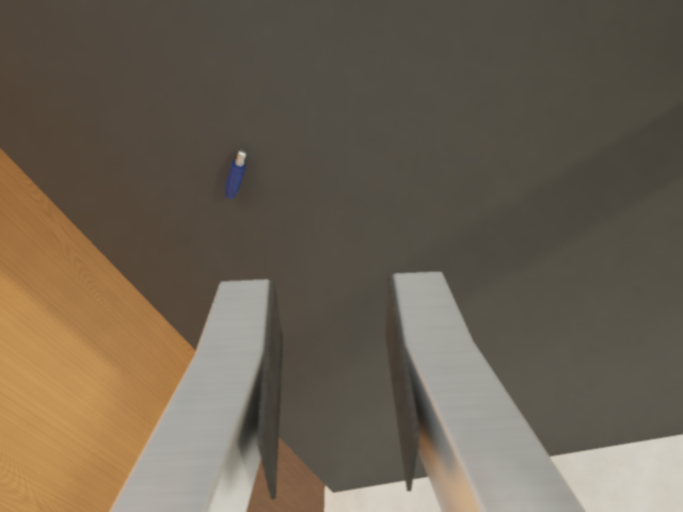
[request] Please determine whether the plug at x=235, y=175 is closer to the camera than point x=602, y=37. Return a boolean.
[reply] False
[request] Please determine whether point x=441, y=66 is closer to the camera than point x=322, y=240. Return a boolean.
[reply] True
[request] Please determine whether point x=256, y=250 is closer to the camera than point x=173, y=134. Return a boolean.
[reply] False
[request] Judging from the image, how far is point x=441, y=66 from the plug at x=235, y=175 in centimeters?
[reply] 15.2
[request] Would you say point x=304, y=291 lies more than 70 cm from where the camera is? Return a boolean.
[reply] False
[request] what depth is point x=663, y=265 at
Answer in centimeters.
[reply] 43.2
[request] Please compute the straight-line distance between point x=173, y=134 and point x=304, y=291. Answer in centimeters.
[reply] 17.2
